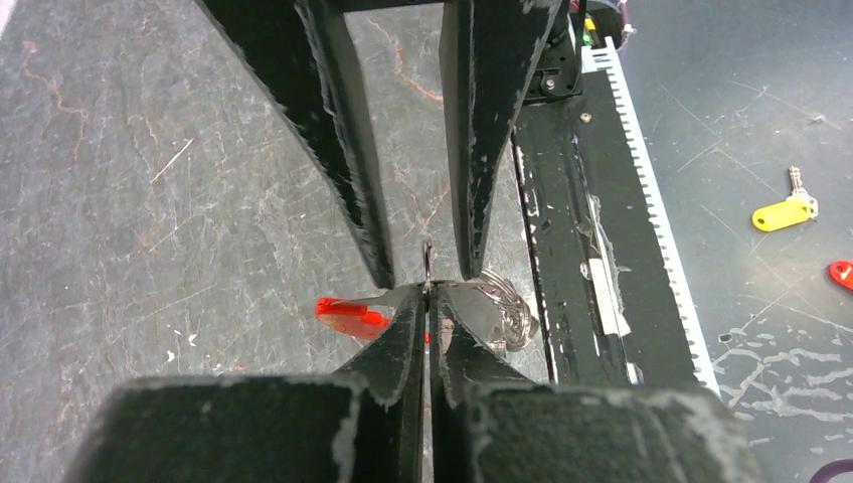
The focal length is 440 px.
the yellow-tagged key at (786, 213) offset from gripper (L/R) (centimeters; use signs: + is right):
+32
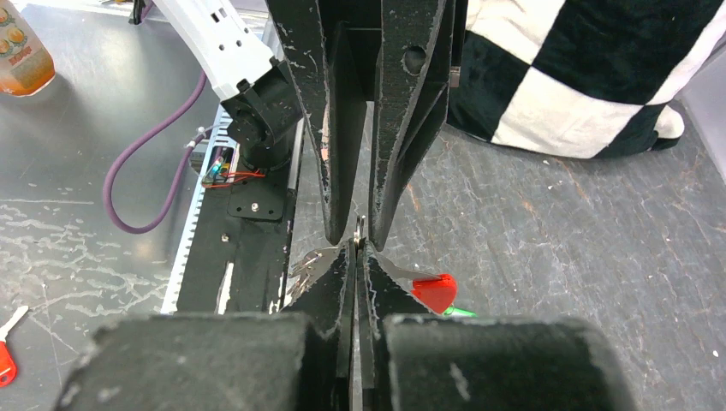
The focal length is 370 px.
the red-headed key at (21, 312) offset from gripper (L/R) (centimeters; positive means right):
-35
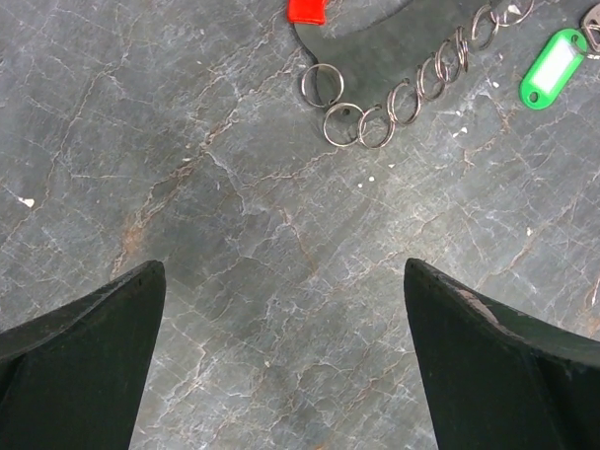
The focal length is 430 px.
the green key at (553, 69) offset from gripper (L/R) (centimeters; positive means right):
+15
